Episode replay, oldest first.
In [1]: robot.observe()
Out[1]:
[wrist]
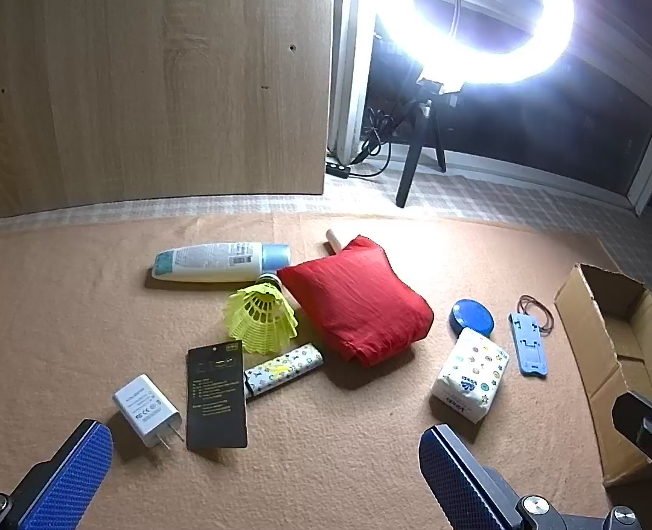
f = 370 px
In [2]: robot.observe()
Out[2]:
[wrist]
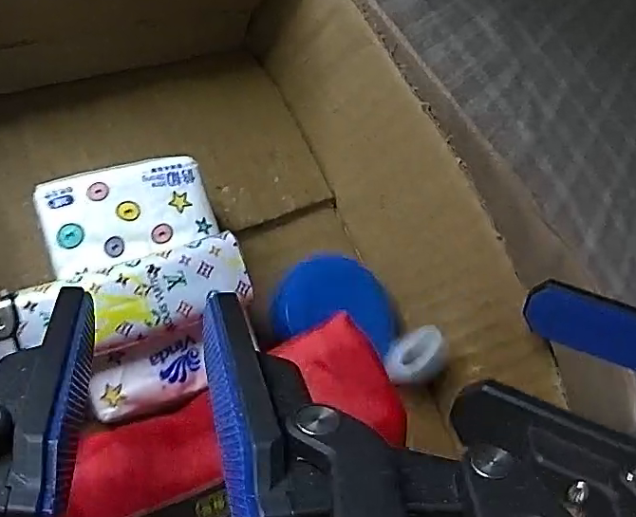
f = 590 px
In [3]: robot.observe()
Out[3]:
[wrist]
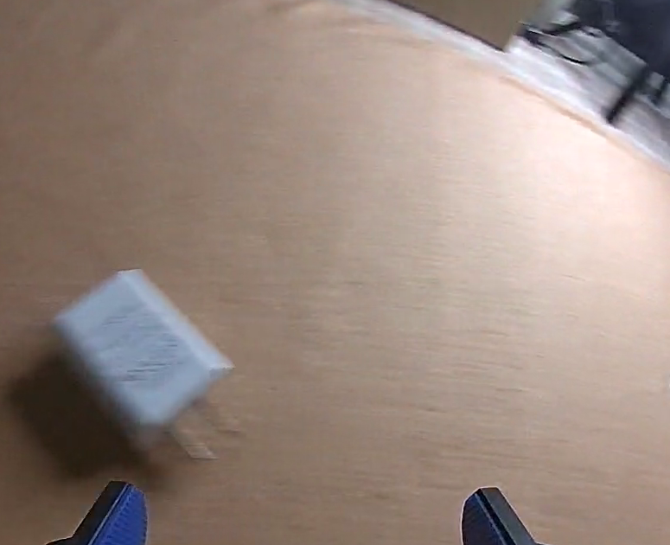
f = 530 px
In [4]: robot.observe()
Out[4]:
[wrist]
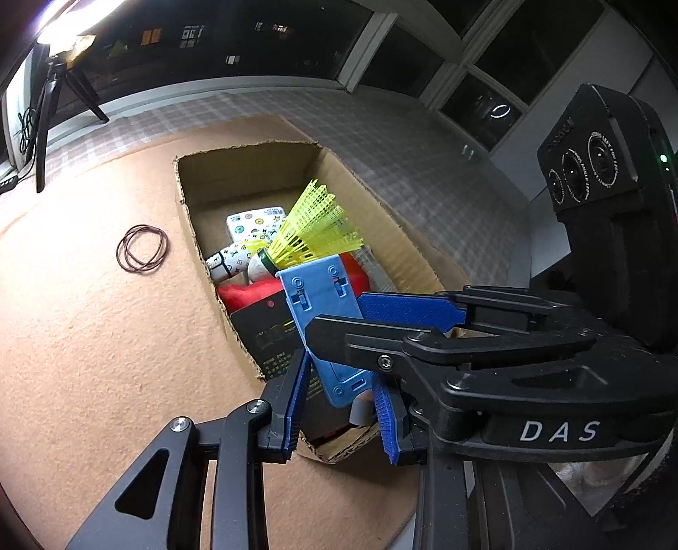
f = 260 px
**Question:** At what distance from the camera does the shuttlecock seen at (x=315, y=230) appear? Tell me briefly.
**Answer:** Maybe 158mm.

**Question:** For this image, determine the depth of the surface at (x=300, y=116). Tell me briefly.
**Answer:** The camera is 428mm from the surface at (x=300, y=116).

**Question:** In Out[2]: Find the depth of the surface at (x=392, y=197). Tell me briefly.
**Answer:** Maybe 241mm.

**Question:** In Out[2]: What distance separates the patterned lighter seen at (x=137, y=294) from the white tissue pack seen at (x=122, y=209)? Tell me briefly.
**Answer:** ~27mm

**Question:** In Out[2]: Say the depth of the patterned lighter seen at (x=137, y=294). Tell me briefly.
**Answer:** 150mm, roughly.

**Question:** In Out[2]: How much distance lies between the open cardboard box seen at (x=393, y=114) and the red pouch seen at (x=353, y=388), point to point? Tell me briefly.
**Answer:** About 117mm apart.

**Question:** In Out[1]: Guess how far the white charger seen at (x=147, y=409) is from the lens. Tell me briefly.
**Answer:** The camera is 222mm from the white charger seen at (x=147, y=409).

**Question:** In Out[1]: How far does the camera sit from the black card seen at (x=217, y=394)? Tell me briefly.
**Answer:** Roughly 256mm.

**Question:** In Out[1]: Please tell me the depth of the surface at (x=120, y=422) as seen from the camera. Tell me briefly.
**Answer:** 230mm from the camera.

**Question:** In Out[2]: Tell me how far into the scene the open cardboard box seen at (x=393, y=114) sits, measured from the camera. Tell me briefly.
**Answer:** That's 227mm.

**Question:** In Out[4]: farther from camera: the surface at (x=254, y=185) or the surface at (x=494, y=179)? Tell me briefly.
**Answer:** I think the surface at (x=494, y=179).

